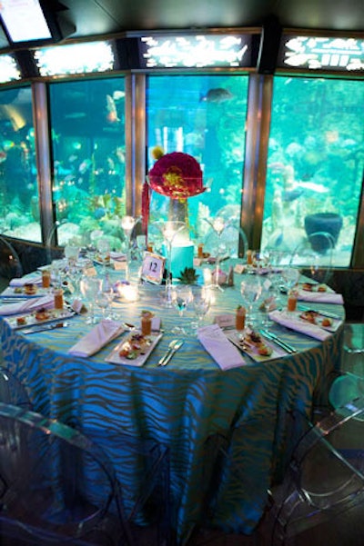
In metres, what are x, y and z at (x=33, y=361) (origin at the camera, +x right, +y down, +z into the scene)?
(-0.67, 0.40, 1.71)

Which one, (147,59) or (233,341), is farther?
(147,59)

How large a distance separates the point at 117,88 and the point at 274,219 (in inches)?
95.0

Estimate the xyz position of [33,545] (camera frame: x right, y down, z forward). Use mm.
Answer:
(-629, 1153, 1602)

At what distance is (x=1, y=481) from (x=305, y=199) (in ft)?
13.6

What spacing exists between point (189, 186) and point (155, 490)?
172 centimetres

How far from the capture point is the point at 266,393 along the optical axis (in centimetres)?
163

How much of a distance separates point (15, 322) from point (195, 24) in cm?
345

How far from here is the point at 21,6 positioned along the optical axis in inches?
120

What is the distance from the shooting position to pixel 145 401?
5.19 ft

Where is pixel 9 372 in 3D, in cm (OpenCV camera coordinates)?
(-87, 50, 192)

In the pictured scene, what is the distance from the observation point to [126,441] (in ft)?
5.00

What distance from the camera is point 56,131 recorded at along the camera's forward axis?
4.93m

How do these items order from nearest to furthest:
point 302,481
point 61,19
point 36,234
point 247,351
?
1. point 302,481
2. point 247,351
3. point 61,19
4. point 36,234

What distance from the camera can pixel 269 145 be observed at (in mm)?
4340

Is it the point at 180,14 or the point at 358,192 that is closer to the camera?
the point at 180,14

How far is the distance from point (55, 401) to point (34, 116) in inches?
171

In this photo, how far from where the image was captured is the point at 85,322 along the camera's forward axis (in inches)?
76.2

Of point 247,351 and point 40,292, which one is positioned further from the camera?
point 40,292

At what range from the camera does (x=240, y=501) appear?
5.61 ft

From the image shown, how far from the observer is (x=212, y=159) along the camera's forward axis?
448 cm

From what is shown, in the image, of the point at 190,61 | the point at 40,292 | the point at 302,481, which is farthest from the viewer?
the point at 190,61

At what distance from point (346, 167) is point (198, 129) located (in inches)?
69.2
